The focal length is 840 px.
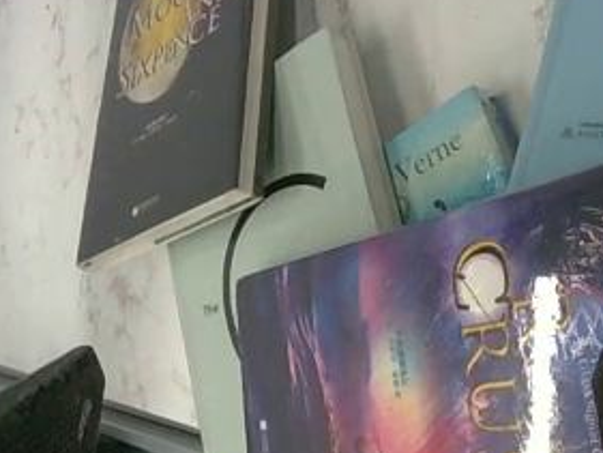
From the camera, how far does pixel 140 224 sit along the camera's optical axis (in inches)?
16.88

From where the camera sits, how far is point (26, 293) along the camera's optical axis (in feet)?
2.246

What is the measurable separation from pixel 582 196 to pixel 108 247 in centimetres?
27.5

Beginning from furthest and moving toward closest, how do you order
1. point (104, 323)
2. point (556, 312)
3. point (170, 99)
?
point (104, 323)
point (170, 99)
point (556, 312)

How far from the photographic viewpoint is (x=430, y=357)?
29.1 cm

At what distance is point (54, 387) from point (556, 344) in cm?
16.9

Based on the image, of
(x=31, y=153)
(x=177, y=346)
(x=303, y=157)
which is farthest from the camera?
(x=31, y=153)

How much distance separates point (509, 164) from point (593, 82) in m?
0.063

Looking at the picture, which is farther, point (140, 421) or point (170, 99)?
point (140, 421)

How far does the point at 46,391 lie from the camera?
0.124 meters

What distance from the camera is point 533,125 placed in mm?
298

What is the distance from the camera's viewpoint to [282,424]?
35.7 centimetres

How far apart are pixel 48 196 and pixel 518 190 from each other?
0.456 metres

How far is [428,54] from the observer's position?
0.395 m

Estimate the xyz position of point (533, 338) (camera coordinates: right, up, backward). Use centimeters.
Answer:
(7.3, -3.5, -25.8)

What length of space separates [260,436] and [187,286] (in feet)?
0.369

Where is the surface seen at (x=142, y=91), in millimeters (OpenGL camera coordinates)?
(-87, 75, -474)

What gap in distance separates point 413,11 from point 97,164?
20.5 cm

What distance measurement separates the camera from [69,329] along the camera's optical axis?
635 mm

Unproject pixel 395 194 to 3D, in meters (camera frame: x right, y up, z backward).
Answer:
(0.043, 0.014, -0.375)

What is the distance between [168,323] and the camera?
0.544 m

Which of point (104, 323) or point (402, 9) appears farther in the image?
point (104, 323)

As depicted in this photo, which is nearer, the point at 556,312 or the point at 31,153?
the point at 556,312
